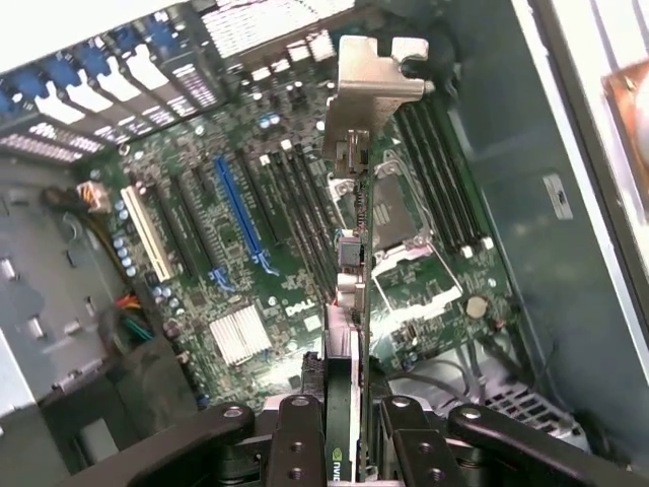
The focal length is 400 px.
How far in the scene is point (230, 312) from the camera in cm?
36.3

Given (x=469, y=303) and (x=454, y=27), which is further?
(x=469, y=303)

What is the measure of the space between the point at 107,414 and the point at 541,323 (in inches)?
13.48

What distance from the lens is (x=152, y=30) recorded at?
9.00 inches

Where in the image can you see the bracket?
(370,81)

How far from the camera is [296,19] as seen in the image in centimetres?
29.9

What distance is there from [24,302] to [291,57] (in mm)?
260

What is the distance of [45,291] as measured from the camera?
0.26m

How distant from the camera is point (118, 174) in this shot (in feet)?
1.16

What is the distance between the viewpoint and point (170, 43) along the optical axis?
0.24 metres

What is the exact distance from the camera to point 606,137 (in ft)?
0.71

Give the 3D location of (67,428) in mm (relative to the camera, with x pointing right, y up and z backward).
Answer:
(-145, -102, -224)

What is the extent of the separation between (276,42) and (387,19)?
0.328 ft

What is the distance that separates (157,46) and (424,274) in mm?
275

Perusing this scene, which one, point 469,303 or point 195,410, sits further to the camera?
point 469,303

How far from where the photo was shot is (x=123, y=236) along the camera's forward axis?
0.35 metres

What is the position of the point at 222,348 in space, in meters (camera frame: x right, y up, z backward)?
(-0.090, -0.090, -0.356)
